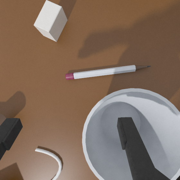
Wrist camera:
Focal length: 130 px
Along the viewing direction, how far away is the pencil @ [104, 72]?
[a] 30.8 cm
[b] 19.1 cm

b

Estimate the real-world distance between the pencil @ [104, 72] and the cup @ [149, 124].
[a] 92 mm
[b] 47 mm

a

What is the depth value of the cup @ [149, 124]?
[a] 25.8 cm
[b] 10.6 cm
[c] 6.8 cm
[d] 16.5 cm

d

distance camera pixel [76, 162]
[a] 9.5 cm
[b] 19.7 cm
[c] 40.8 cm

b

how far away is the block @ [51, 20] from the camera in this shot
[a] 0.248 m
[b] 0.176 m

b

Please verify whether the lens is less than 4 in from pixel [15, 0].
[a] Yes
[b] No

b

